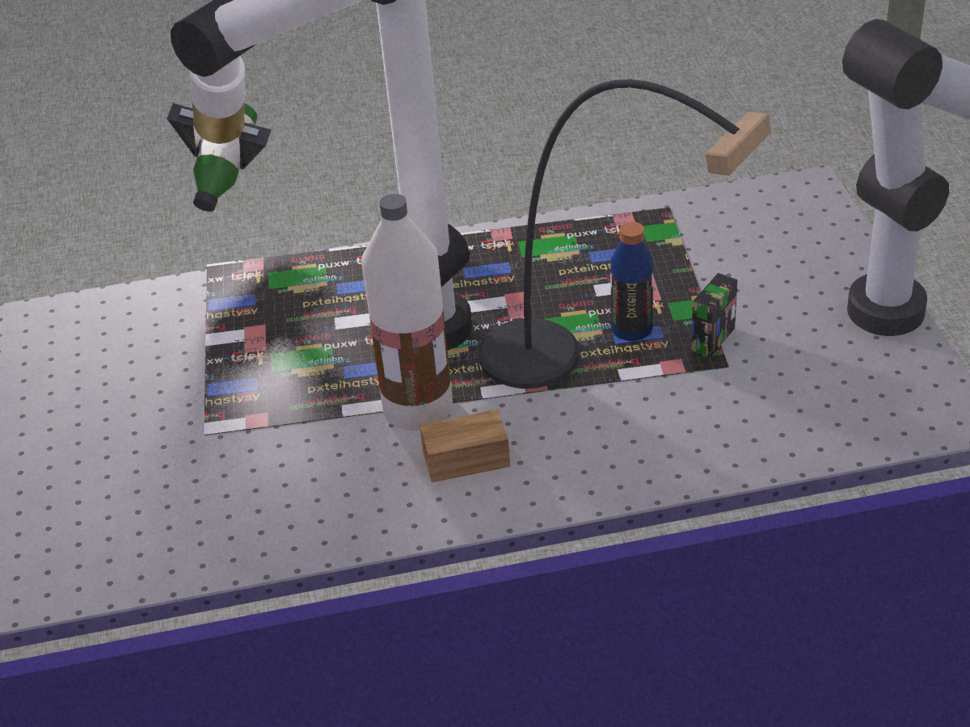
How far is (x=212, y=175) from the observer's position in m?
2.093

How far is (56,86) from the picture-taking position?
3.900m

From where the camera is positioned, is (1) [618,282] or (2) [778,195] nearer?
(1) [618,282]

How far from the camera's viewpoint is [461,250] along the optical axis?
6.531 feet

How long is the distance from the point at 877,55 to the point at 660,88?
0.285m

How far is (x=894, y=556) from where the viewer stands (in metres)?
1.705

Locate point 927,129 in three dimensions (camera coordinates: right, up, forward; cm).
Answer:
(98.8, 52.2, 352.1)

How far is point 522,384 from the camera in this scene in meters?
1.969

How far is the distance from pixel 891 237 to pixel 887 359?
0.157 metres

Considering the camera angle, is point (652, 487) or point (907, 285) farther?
point (907, 285)

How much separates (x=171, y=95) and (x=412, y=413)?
2153mm

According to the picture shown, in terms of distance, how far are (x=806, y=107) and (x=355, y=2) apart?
2.066m

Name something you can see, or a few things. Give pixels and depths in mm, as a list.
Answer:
- box (714, 314): 1961 mm
- bottle (406, 319): 1820 mm

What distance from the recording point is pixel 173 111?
2.050m

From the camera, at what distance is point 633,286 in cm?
197.7

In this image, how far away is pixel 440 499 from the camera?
72.64 inches

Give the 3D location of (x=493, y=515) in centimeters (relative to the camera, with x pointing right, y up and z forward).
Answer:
(1.0, -17.6, 182.0)
